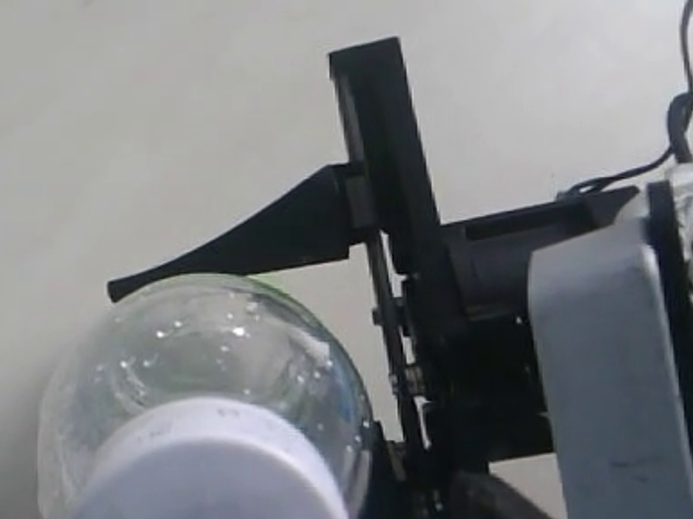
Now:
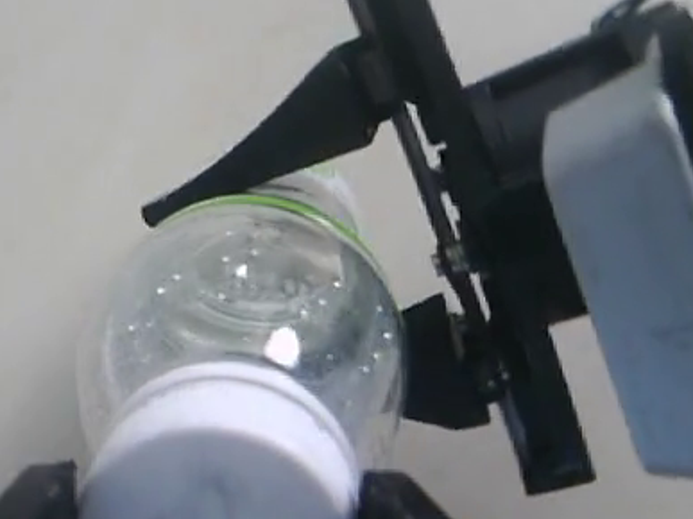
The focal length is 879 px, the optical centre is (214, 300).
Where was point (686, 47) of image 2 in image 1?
[671, 206]
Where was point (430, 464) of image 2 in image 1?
out of view
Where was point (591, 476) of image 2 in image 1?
out of view
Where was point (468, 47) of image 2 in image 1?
hidden
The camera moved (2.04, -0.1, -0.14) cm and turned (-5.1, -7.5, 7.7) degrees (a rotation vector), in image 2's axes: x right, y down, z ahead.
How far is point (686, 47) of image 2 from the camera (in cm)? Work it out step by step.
Match in image 1: (671, 206)
Lens distortion: small
With the camera's turn undone = (671, 206) rotated by (5.1, 7.5, -7.7) degrees = (814, 40)
Parallax in x = 814 - 686 = 128 px
Pixels from centre = 814 - 214 = 600 px
Depth = (focal length × move right - pixels from centre × move ahead) / parallax = (879 × 2.04 - 600 × (-0.14)) / 128 = (1793.16 - (-84)) / 128 = 1877.16 / 128 = 14.7 cm
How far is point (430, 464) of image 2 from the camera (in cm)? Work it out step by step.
Match in image 1: out of view, so can't triangulate
Depth ≈ 33.1 cm
